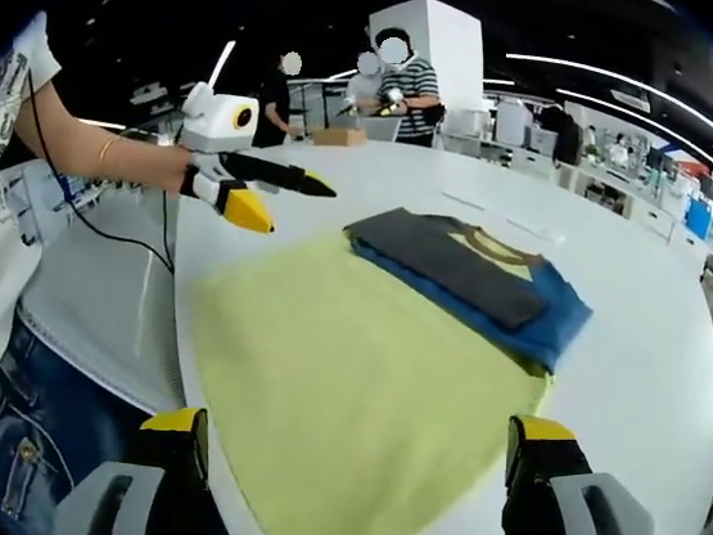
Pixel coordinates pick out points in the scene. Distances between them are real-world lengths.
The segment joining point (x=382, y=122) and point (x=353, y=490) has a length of one thousand seven hundred eighty-eight millimetres.
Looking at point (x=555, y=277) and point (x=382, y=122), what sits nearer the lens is point (x=555, y=277).
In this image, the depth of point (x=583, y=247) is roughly three hundred eighty-one millimetres.
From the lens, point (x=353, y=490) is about one hundred twenty-six millimetres away.
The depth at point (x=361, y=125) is one thousand six hundred sixty-seven millimetres.
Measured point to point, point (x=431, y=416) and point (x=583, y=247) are four hundred fifty-seven millimetres apart.
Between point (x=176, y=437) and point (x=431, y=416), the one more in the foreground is point (x=176, y=437).
